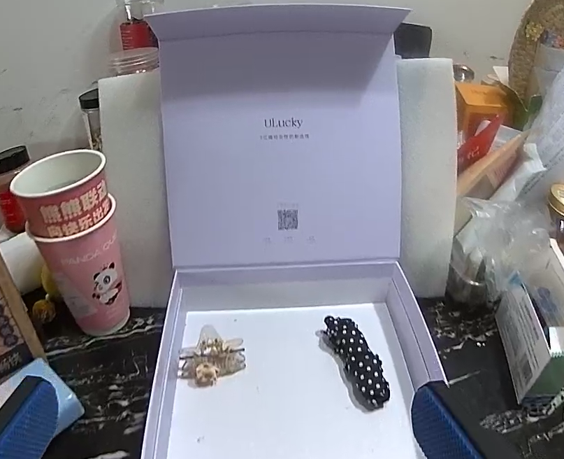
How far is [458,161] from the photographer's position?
433mm

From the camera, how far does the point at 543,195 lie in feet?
1.571

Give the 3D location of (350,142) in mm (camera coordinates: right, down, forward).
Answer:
(65, -82, 396)

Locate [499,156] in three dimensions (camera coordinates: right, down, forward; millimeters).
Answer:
(229, -78, 404)

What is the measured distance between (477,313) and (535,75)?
38.3cm

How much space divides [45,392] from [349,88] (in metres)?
0.364

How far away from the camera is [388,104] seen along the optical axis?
39.2cm

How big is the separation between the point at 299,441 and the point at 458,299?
238 millimetres

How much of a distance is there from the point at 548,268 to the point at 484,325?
0.101m

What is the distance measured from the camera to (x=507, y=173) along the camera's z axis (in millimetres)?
418

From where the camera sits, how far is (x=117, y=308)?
404 millimetres

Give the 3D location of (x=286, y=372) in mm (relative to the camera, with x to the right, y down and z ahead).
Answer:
(6, 129, 375)

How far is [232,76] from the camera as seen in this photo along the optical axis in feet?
1.247

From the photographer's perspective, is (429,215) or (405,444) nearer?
(405,444)

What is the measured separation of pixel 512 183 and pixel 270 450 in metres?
0.340

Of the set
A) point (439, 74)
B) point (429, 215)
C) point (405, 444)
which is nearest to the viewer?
point (405, 444)

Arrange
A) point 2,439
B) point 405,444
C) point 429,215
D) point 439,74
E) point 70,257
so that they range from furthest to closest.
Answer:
point 429,215 → point 439,74 → point 70,257 → point 405,444 → point 2,439

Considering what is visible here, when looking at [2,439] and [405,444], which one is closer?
[2,439]

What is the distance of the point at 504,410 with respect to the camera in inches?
13.13

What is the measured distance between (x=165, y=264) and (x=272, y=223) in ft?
0.389

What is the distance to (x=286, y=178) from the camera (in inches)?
15.70

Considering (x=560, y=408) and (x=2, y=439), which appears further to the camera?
(x=560, y=408)

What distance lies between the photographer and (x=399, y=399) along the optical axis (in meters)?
0.349
